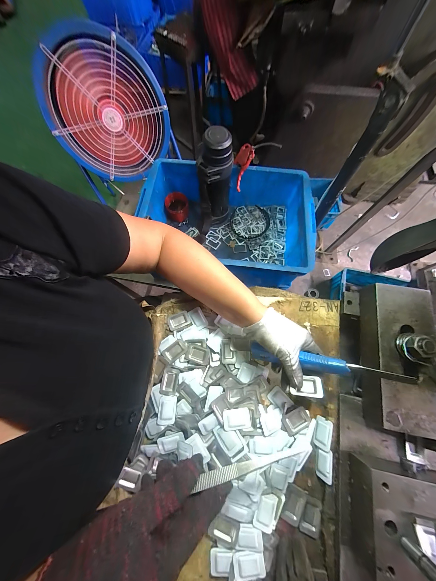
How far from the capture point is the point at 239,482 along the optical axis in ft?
0.85

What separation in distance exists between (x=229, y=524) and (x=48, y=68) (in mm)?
1231

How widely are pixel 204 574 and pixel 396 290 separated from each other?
47.7cm

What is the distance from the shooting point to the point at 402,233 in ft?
1.38

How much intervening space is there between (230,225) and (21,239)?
0.61 meters

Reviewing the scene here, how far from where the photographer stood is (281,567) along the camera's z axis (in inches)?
9.29

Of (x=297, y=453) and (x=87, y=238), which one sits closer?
(x=87, y=238)

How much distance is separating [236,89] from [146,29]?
101.9 centimetres

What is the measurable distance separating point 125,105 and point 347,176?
0.83 m

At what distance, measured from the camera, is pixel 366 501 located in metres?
0.23

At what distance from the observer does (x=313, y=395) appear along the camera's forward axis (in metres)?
0.25

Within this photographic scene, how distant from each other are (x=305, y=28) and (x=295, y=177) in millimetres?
776

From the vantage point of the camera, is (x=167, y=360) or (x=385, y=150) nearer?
(x=167, y=360)

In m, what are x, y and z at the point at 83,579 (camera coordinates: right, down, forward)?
(-0.112, 0.240, 0.156)

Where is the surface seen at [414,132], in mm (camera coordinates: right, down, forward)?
(1046, -841, 997)

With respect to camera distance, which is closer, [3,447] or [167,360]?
[3,447]

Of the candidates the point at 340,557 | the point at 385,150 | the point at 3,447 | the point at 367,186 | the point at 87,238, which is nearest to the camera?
the point at 3,447

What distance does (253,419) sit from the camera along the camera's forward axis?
11.24 inches

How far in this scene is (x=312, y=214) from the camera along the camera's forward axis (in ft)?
1.75

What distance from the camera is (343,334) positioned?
14.76 inches

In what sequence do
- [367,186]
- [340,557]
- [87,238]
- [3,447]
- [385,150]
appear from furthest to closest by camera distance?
[367,186] → [385,150] → [340,557] → [87,238] → [3,447]

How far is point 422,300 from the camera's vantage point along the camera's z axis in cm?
28.3

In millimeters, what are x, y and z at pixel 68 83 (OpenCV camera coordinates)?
(-502, -696, 628)
